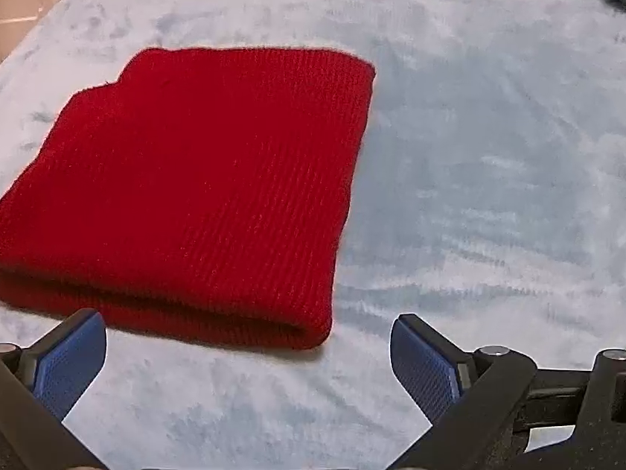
Is the red knitted garment located at column 181, row 202's width under 10 cm? Reply YES or NO.
NO.
Of the light blue bed sheet located at column 561, row 191 and the red knitted garment located at column 181, row 202, which sits deeper in the scene?
The light blue bed sheet.
